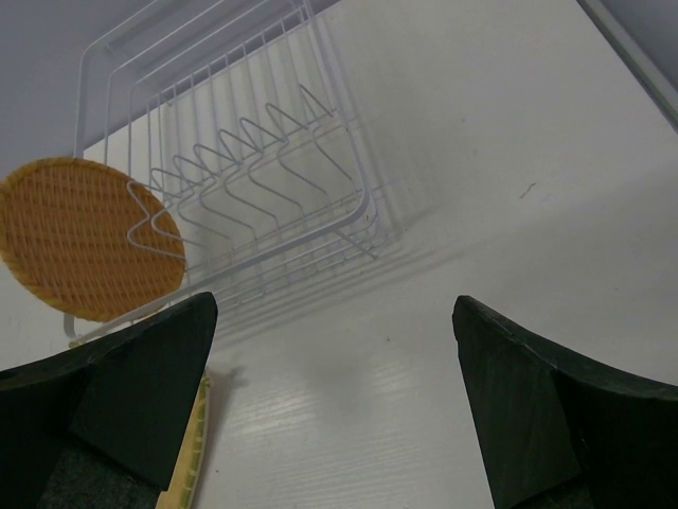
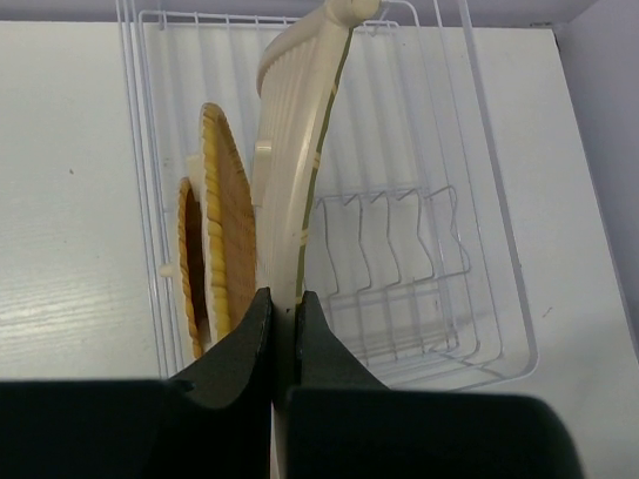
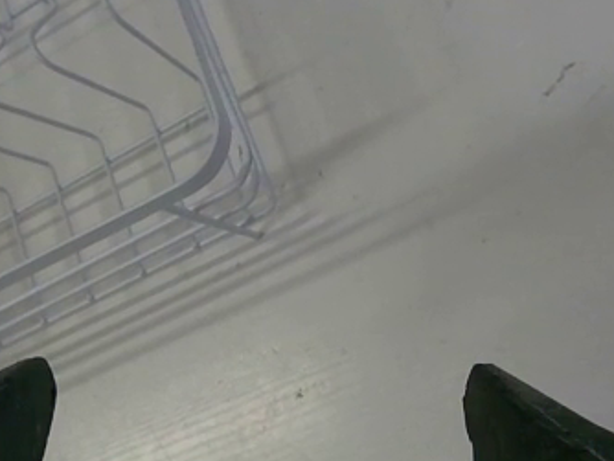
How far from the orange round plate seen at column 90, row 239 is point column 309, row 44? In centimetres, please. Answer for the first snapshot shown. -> About 35.1 cm apart.
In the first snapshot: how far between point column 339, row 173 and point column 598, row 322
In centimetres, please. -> Best guess: 27.7 cm.
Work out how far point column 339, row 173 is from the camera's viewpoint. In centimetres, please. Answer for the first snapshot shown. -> Approximately 44.8 cm.
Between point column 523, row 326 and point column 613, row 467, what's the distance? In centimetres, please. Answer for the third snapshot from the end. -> Somewhere around 29.0 cm.
